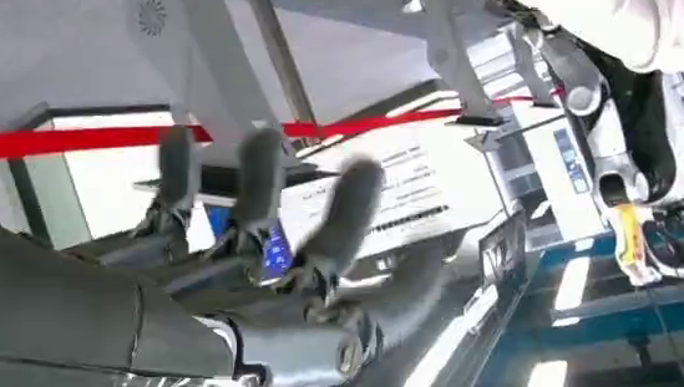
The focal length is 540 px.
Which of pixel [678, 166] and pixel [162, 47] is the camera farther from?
pixel [678, 166]
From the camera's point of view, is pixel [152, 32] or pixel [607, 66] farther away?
pixel [607, 66]
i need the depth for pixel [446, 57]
3.12 m
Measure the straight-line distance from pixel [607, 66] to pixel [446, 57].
1.64 m
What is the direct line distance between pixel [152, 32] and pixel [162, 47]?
0.05 m
